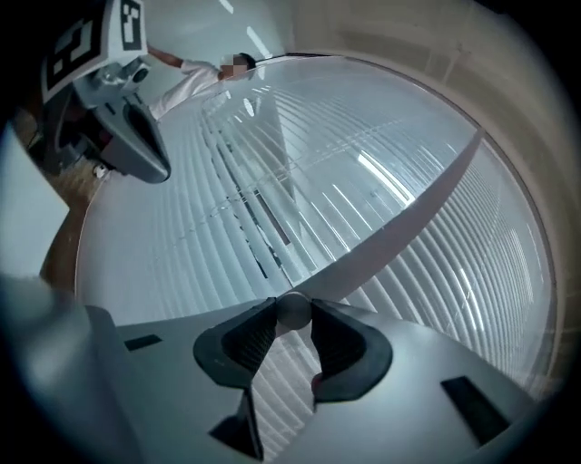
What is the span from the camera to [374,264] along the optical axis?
11.7cm

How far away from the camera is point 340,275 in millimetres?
117

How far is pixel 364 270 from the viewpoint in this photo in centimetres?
11.6

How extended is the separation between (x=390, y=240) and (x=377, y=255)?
0.023m

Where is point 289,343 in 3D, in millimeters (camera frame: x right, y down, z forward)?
(-2, 103, 104)

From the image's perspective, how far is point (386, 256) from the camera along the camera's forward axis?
0.386ft

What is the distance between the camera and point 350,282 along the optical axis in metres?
0.114

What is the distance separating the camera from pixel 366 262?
0.387ft

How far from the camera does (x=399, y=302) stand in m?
0.107

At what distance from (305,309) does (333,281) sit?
0.114 feet

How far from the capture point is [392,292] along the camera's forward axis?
0.363ft

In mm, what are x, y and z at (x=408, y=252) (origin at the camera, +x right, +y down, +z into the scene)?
(125, 24, 120)

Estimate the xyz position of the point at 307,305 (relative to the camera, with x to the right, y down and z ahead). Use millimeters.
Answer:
(13, 64, 108)

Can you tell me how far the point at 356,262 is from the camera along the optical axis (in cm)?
11.9

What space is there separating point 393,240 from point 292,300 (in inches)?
4.53
